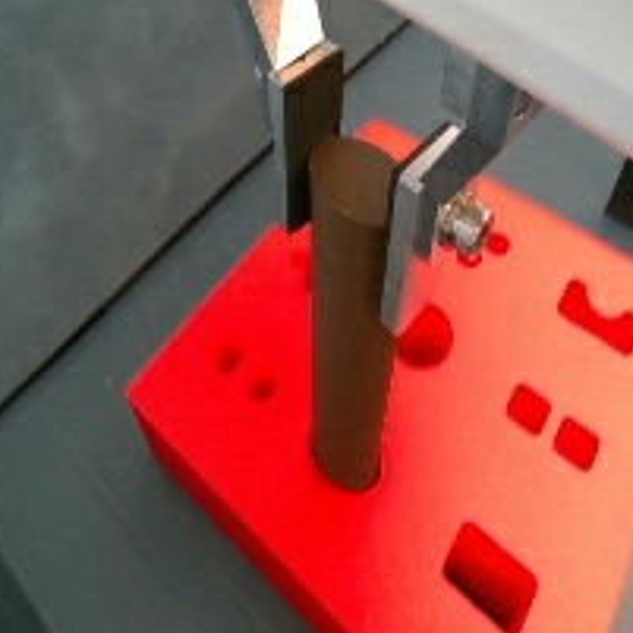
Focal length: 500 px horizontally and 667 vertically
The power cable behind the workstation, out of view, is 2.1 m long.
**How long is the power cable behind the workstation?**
The power cable is 2.1 m long.

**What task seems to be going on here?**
Inserting or removing a peg

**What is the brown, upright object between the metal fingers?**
It is a brown cylindrical peg.

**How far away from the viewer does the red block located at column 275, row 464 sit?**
9.2 inches

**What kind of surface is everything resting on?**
A flat, dark grey surface

